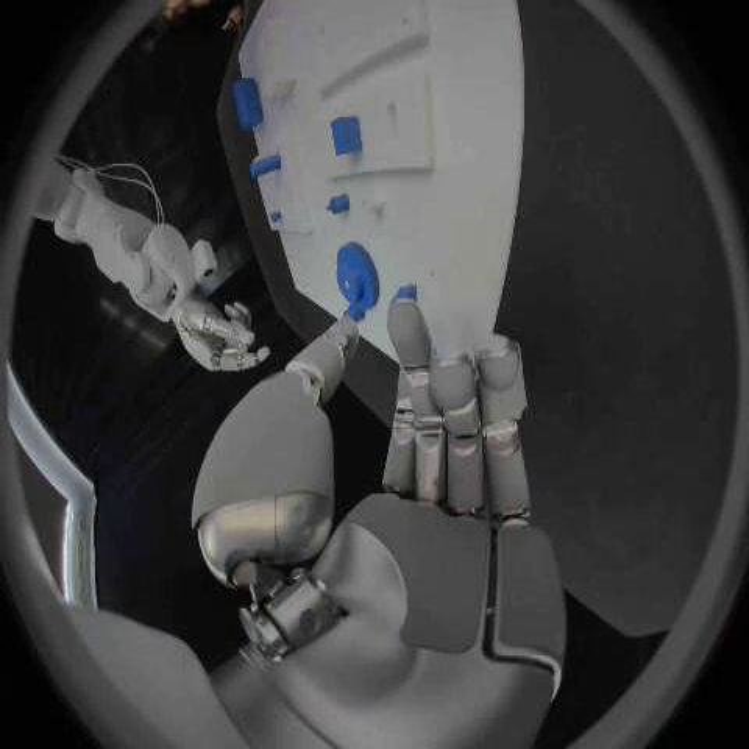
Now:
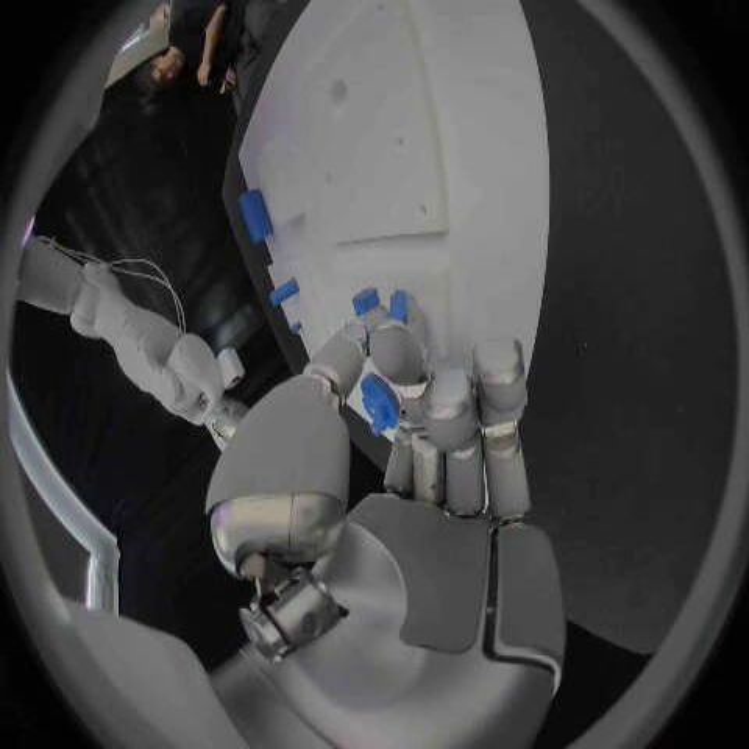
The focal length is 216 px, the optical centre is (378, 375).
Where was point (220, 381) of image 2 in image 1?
[193, 273]
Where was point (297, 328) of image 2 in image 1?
[275, 218]
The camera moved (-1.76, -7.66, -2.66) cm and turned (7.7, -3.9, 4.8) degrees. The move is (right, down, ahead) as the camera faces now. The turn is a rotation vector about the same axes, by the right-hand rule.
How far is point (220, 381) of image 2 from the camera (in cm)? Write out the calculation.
Same point in image 1: (193, 273)
Lens distortion: too large to triangulate
Depth ≈ 29.3 cm
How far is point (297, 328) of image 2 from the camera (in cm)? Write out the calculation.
Same point in image 1: (275, 218)
Lens distortion: too large to triangulate
Depth ≈ 31.6 cm
